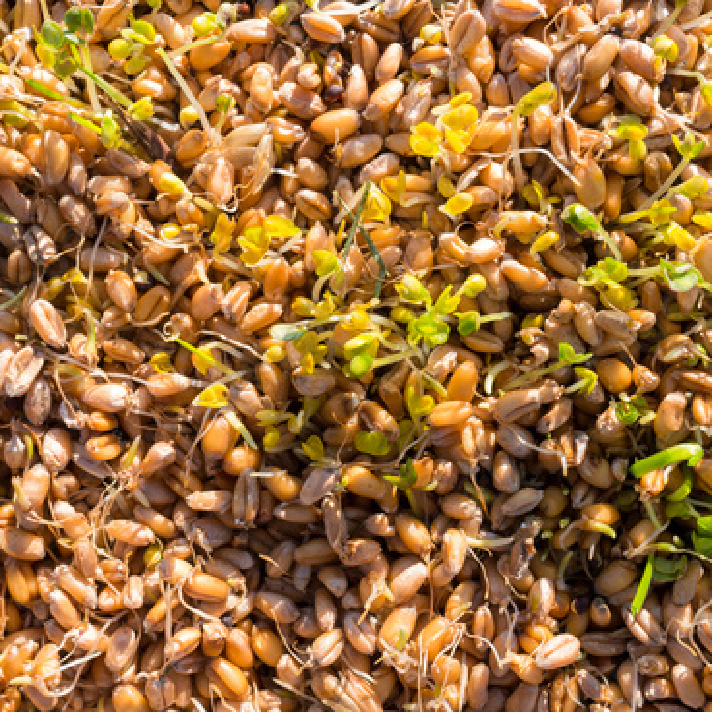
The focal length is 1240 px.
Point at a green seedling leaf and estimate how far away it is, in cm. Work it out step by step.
Position in the image: (668, 459)
Edge pixels: (629, 471), (703, 447)
Size in the image = √((703 − 629)² + (471 − 447)²) = 78 px
Real size ≈ 1.0 cm
Distance = focal length × real size / size in the image = 1240 × 1.0 / 78 = 15.9 cm
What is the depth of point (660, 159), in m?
0.168
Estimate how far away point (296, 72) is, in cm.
17.5
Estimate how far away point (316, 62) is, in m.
0.176
